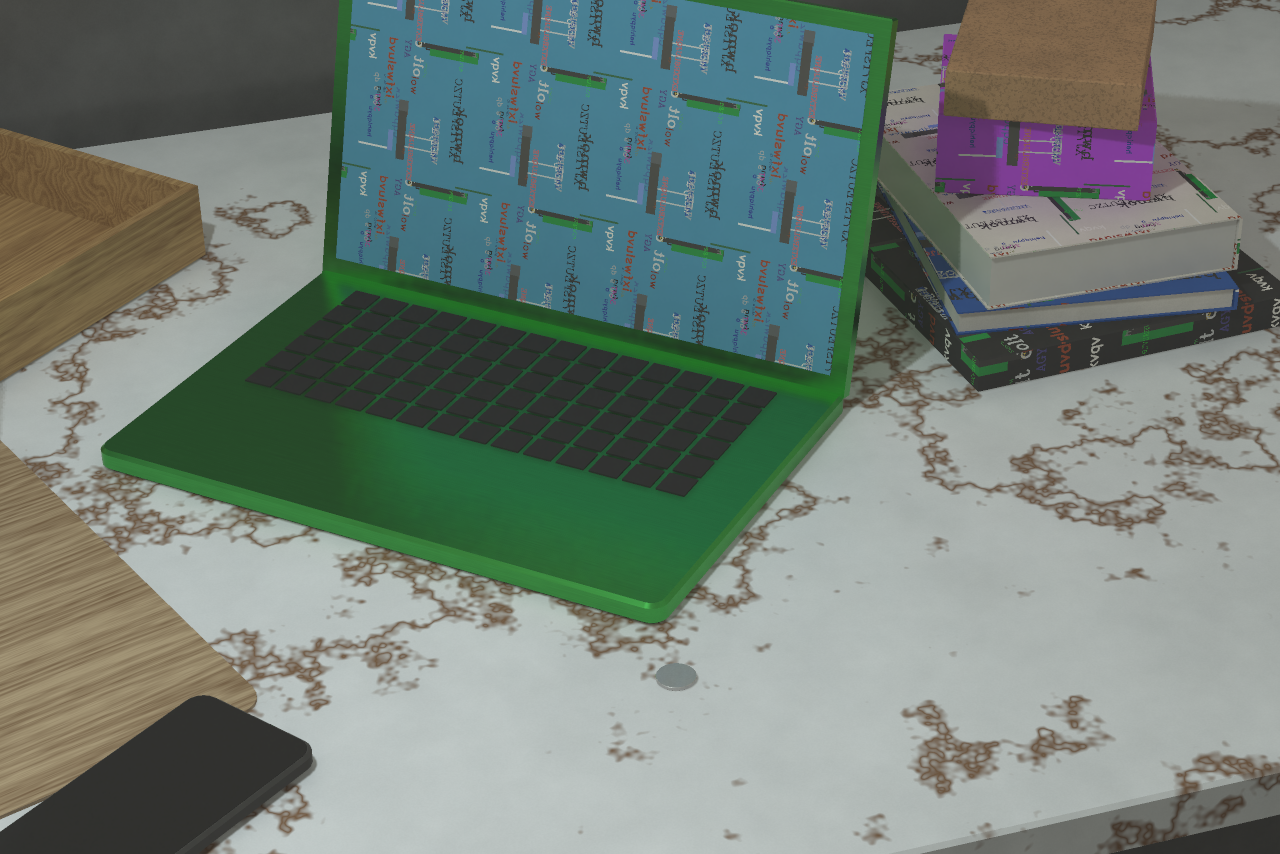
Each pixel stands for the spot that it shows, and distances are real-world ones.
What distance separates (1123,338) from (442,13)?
41.2 cm

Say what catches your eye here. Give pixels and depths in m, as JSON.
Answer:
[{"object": "box", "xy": [1052, 62], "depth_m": 1.434}]

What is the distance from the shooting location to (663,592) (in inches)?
48.83

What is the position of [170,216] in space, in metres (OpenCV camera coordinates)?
(-0.272, -0.122, 1.525)

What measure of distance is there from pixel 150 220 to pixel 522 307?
0.226m

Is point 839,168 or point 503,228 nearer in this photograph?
point 839,168

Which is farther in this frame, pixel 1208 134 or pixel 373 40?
pixel 1208 134

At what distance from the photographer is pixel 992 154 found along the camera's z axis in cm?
145.5

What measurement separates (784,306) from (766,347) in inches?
1.01

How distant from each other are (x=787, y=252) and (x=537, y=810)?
0.385 meters

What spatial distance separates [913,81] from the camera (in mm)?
1762

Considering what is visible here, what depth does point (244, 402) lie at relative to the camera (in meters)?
1.395

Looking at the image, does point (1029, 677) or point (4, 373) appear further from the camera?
point (4, 373)

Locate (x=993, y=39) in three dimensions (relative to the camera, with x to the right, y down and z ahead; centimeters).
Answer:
(19.6, -21.5, 146.2)

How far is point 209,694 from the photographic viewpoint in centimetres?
119.5

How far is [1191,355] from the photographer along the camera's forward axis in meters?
1.446

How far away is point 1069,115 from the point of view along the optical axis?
1.425 meters

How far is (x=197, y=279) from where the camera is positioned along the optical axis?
153.9 centimetres
